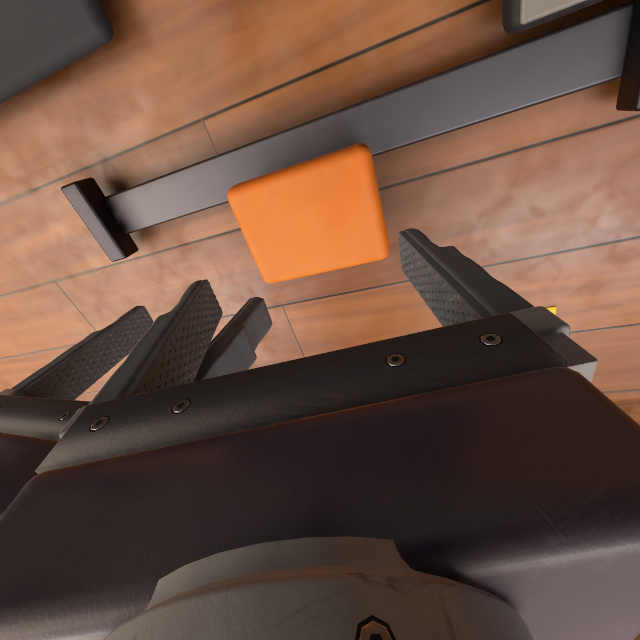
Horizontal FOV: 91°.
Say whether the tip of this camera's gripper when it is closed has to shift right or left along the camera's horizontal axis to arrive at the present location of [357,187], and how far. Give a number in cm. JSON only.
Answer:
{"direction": "right", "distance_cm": 3.6}

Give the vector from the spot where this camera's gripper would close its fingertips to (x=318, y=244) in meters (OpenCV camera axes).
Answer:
(0.007, -0.037, 0.080)

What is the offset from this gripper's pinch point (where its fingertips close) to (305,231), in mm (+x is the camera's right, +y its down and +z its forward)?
(-4, -47, 76)

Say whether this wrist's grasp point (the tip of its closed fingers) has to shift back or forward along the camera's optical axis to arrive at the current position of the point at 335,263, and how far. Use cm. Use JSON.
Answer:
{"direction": "forward", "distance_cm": 8.8}

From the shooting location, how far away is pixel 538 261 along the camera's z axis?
0.30m

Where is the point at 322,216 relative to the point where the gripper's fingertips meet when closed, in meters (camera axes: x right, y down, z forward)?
(0.010, -0.056, 0.066)

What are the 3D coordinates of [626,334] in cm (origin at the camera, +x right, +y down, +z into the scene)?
(32.6, 1.5, 33.3)

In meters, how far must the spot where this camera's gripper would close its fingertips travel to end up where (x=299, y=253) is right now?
0.09

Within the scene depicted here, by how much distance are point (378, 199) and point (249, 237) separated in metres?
0.11

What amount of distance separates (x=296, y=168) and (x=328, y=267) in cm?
8.2

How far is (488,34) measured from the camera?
222 mm

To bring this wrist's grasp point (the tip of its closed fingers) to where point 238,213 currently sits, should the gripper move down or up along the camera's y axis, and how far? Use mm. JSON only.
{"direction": "up", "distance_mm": 62}

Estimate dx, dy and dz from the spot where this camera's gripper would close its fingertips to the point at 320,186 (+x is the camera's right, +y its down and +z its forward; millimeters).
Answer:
(9, -74, 54)

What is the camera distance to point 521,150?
0.26m

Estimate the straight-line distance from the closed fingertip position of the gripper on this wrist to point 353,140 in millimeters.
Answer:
144

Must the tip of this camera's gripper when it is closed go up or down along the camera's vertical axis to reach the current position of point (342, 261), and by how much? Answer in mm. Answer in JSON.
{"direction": "up", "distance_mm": 24}

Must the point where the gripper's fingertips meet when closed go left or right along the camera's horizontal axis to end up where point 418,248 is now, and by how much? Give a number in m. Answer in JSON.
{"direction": "right", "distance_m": 0.054}

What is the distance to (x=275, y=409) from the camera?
65mm

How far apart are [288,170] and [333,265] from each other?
0.08m

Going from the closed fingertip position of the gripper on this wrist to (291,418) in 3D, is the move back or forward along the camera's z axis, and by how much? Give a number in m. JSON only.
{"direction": "back", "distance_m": 0.122}
